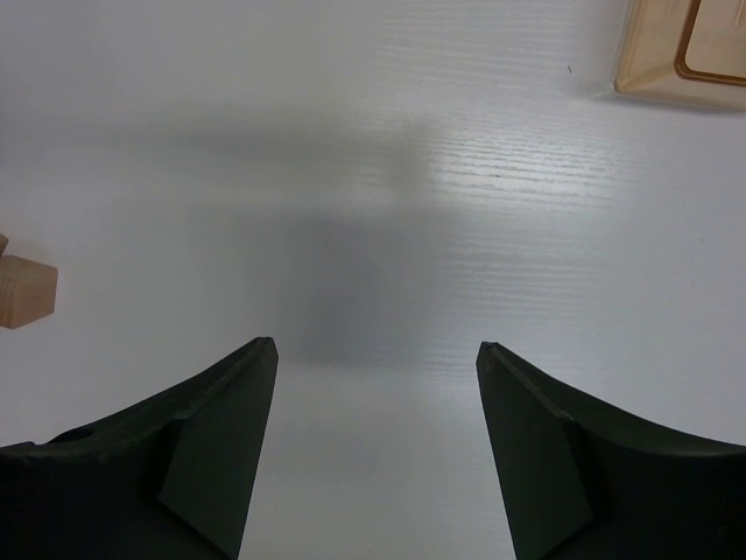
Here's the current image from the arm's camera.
Operator: How far do I need to slide sideways to line up with the grained block at 27,280? No need to be exact.
Robot: 8 inches to the left.
Operator: From this vantage point, how far off is the grained block at 27,280? No need to be exact.
Robot: 10 inches.
